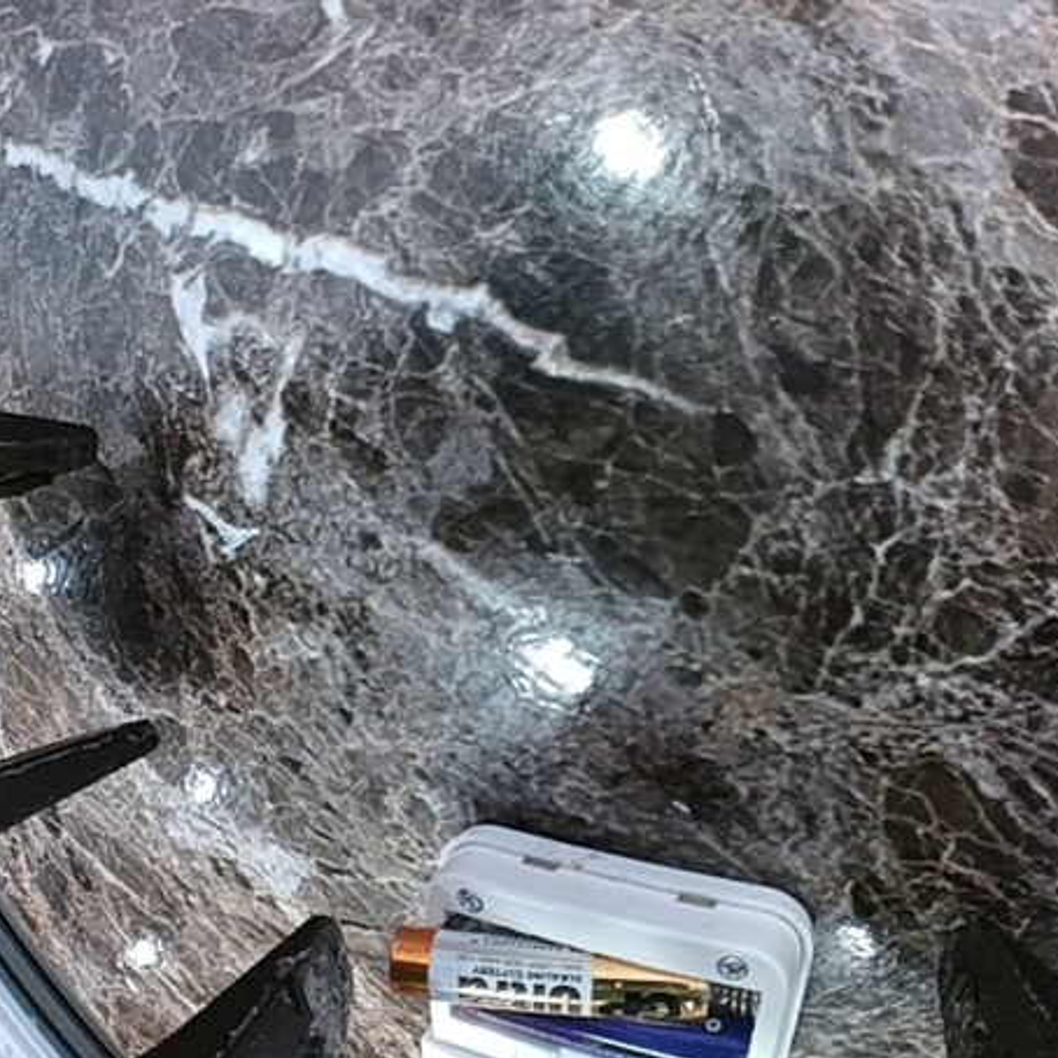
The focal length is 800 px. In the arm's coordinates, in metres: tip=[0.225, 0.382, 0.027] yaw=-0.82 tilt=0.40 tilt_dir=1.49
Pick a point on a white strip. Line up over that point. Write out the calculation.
White strip: pixel (325, 255)
Going straight down, the gripper lands at: (645, 966)
Offset right in the image ≈ -0.052 m
Offset up in the image ≈ 0.095 m
Image right, in the arm's axes = (cos(yaw), sin(yaw)) = (cos(-0.82), sin(-0.82)) = (0.682, -0.731)
Image up, in the arm's axes = (-sin(yaw), cos(yaw)) = (0.731, 0.682)
Move = offset right · image right + offset up · image up = -0.052 · (0.682, -0.731) + 0.095 · (0.731, 0.682) = (0.034, 0.103) m
Target = tip + move = (0.225, 0.382) + (0.034, 0.103) = (0.259, 0.485) m
Length of the move = √(0.034² + 0.103²) = 0.108 m
Lined up to begin with (within 0.02 m)? 0.108 ≥ 0.02, so no
